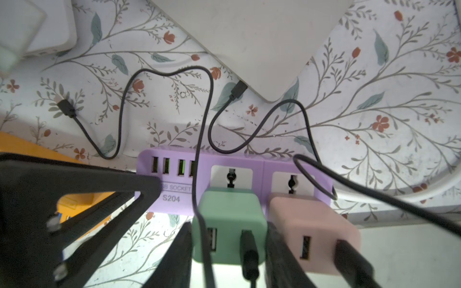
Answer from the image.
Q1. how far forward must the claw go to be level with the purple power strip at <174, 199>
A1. The purple power strip at <174, 199>: 3.6 cm.

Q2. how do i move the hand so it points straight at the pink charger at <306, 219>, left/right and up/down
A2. Slide 4.5 cm right and 0.8 cm up.

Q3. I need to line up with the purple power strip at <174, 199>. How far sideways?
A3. 4.5 cm left to line up with the purple power strip at <174, 199>.

